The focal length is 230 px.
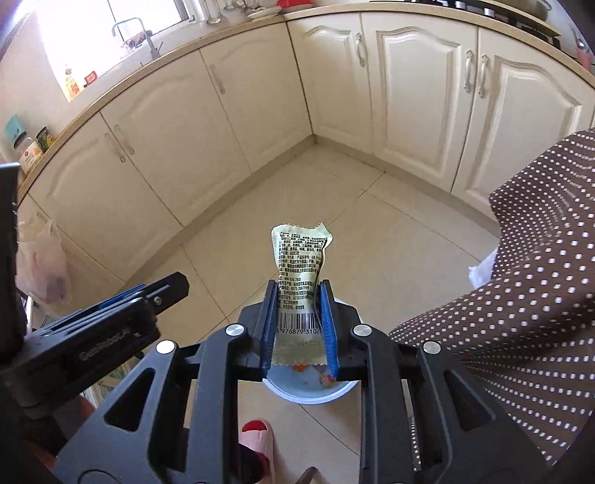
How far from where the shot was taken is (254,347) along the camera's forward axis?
70 mm

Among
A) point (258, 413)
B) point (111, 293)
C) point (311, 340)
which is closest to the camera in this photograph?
point (311, 340)

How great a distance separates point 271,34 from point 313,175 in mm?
731

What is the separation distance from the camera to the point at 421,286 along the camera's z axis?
2.253 feet

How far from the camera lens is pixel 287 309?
108 millimetres

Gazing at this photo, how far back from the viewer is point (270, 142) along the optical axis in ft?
3.524

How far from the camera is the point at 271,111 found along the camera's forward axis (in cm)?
97.7

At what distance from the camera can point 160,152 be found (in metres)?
0.728

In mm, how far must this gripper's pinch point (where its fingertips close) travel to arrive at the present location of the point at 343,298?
649

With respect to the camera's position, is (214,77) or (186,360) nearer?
(186,360)

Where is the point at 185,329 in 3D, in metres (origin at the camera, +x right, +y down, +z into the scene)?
(-0.448, 0.396, 0.765)

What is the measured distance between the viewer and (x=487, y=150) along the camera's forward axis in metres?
0.526

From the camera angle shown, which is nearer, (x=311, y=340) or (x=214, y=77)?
(x=311, y=340)

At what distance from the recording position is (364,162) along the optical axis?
3.617 feet

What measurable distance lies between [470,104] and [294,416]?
1084 mm

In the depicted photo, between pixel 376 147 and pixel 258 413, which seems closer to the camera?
pixel 258 413

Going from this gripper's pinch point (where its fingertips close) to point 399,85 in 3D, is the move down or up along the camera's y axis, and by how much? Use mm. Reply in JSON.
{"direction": "up", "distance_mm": 544}

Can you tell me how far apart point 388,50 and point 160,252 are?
1.261 metres

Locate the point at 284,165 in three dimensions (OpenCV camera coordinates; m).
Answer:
(-0.080, -0.350, 1.229)

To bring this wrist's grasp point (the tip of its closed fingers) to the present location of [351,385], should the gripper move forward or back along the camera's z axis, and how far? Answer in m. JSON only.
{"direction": "forward", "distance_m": 0.226}

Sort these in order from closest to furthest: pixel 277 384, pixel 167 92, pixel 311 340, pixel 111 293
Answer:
pixel 311 340, pixel 277 384, pixel 167 92, pixel 111 293

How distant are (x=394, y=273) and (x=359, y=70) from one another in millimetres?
769

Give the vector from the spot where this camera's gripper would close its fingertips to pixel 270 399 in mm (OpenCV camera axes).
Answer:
(-90, 491, 436)

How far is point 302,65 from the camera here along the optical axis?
0.889 metres

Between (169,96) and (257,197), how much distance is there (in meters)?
0.642

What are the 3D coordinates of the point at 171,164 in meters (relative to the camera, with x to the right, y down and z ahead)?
(-0.506, -0.259, 0.785)

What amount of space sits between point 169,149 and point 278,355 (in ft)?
2.930
